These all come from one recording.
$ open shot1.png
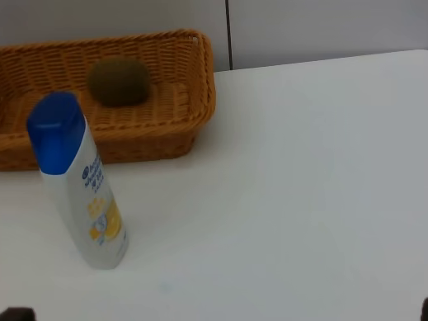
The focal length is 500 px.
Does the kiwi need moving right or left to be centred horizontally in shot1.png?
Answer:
right
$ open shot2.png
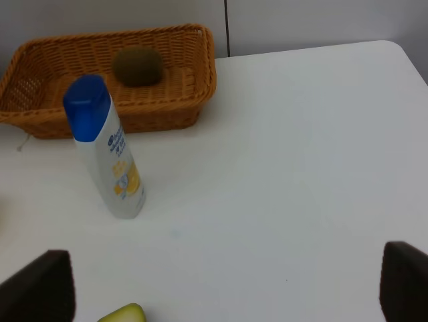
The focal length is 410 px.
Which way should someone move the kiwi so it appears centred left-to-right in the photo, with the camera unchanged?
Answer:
right
